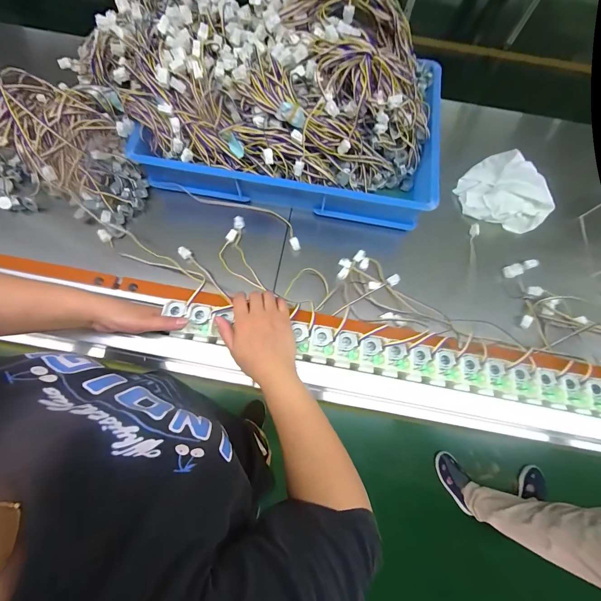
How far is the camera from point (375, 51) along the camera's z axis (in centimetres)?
48.6

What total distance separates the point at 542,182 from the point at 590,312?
285 mm

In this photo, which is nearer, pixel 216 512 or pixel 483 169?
pixel 216 512

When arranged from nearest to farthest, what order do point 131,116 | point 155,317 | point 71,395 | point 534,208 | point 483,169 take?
point 71,395 → point 155,317 → point 131,116 → point 534,208 → point 483,169

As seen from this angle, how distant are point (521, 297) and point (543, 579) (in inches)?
50.78

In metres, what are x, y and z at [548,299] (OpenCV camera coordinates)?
(0.500, -0.002, 0.582)

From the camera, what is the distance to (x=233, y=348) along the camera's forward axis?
0.365 metres

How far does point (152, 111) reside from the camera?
54.2 cm

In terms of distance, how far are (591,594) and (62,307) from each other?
1.882 metres

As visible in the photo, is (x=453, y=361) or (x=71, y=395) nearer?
(x=71, y=395)

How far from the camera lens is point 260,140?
0.529m

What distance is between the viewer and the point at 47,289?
13.21 inches

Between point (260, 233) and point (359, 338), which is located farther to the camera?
point (260, 233)

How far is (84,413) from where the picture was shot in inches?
8.95

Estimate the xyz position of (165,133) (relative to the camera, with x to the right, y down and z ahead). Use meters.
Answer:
(-0.260, -0.323, 0.556)

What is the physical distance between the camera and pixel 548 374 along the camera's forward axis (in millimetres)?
402

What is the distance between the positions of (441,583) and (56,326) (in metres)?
1.669

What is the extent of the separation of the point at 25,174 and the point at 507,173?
1.046 m

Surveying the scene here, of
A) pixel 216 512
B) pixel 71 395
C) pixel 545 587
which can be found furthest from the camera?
pixel 545 587

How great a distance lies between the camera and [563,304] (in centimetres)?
57.7

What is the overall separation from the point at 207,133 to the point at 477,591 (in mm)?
1808

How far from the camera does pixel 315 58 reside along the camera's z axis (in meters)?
0.494

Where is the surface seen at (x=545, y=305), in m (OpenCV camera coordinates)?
(0.491, 0.010, 0.578)
